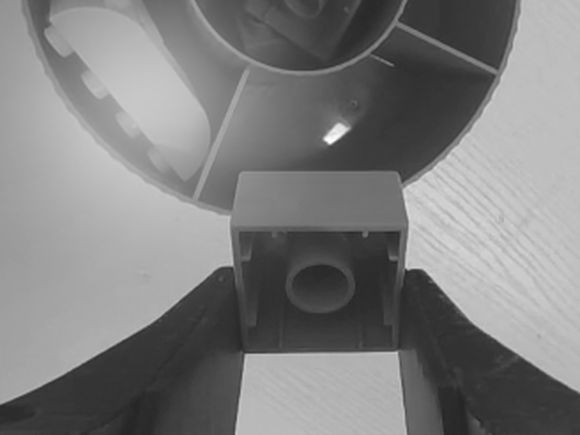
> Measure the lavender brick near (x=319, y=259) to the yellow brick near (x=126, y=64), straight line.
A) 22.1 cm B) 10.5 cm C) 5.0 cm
B
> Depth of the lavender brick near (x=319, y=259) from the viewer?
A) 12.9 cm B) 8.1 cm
A
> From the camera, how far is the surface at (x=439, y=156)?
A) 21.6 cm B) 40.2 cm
A
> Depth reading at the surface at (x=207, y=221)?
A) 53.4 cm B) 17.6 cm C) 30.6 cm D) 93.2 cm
C
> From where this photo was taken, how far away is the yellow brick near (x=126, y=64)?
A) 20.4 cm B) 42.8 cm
A
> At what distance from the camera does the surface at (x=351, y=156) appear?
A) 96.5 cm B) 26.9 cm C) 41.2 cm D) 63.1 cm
B
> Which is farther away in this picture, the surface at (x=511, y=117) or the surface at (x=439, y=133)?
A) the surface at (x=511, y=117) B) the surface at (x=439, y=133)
A
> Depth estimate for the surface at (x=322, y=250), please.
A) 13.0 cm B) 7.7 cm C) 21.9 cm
A
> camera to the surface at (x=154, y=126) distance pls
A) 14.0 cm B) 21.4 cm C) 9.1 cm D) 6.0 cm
B
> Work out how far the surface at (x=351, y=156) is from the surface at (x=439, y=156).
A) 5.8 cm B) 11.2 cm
A
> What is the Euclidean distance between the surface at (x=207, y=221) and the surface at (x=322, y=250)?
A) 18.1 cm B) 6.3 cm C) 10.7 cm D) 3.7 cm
A
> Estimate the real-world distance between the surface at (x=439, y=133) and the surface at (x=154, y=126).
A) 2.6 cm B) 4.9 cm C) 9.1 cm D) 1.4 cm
C
